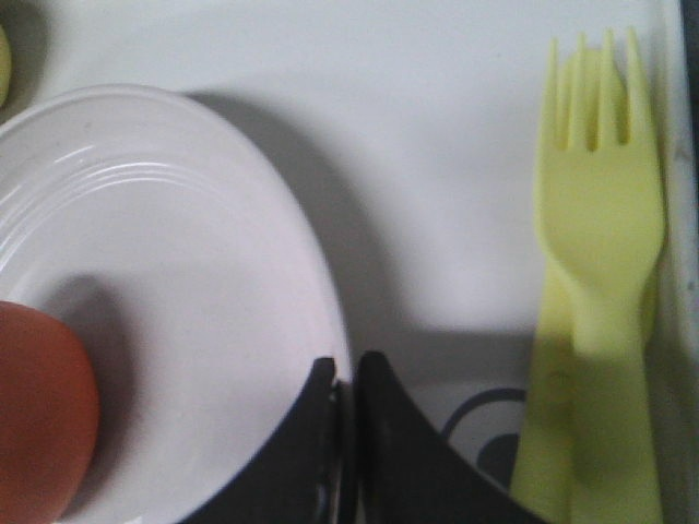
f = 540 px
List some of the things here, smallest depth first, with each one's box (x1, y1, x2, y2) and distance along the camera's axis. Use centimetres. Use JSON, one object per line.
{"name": "yellow plastic fork", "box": [510, 48, 656, 524], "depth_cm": 10.6}
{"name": "yellow plastic fork", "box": [535, 29, 665, 524], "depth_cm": 10.9}

